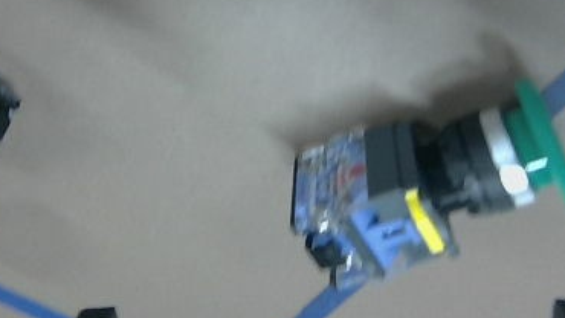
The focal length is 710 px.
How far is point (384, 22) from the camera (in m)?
0.205
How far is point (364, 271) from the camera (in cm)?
21.4
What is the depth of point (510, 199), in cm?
19.7
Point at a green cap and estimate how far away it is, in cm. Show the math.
Pixel: (530, 127)
Edge pixels: (517, 156), (558, 139)
Span in pixels = √((558 - 517)² + (156 - 139)²) = 44 px
True span ≈ 1.2 cm
Depth = focal length · true span / span in pixels = 710 · 1.2 / 44 = 19.4 cm
